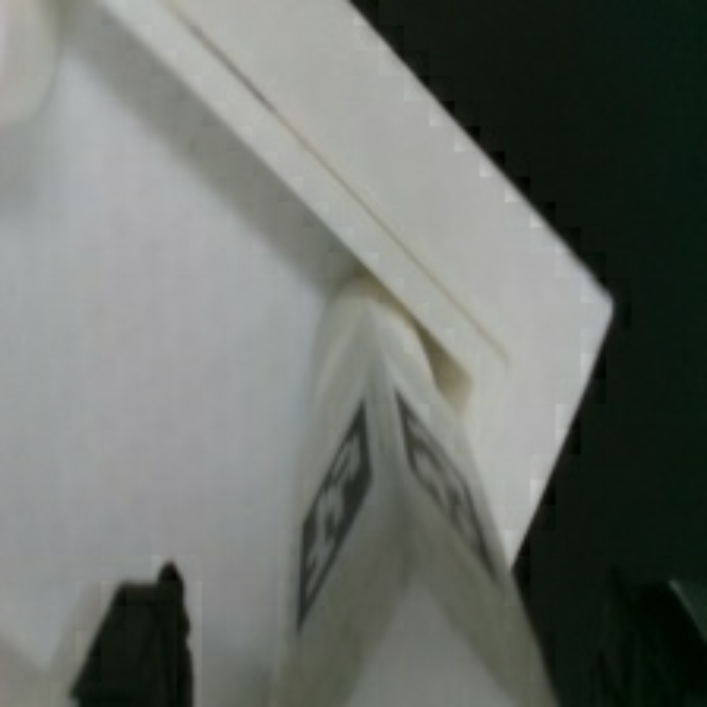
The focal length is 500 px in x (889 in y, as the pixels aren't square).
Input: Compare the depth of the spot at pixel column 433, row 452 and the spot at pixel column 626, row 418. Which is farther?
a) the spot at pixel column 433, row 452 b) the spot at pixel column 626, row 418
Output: b
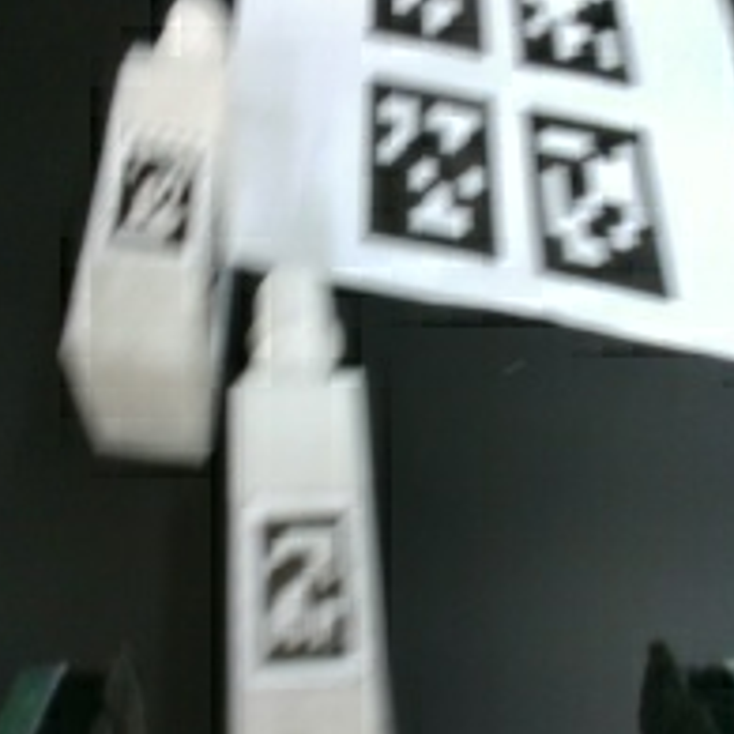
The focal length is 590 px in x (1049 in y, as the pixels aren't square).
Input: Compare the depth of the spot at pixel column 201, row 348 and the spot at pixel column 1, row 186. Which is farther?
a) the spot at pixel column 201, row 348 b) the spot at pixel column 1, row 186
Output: b
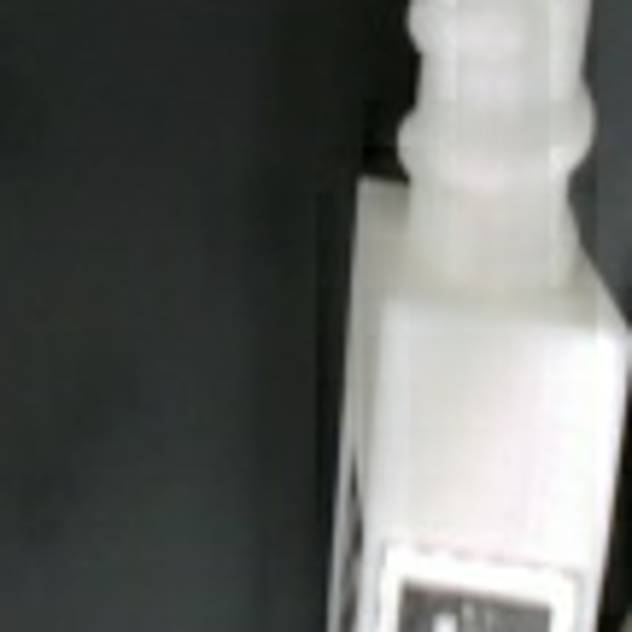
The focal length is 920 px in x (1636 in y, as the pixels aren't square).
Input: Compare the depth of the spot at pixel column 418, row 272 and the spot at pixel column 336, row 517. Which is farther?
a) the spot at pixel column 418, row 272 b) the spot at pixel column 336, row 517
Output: b
